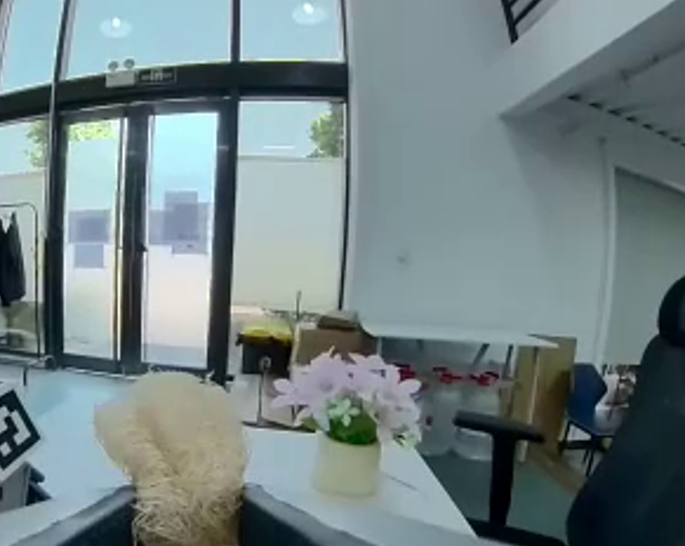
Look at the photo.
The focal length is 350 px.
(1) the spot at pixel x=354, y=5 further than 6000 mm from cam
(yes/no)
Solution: No
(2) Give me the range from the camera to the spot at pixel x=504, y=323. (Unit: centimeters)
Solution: About 286 cm
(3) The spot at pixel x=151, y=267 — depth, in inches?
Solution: About 102 in
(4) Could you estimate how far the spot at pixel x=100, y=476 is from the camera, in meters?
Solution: About 0.36 m
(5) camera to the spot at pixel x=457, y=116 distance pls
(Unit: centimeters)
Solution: About 280 cm
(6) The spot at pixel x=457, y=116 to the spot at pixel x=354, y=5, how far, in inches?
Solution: About 47 in
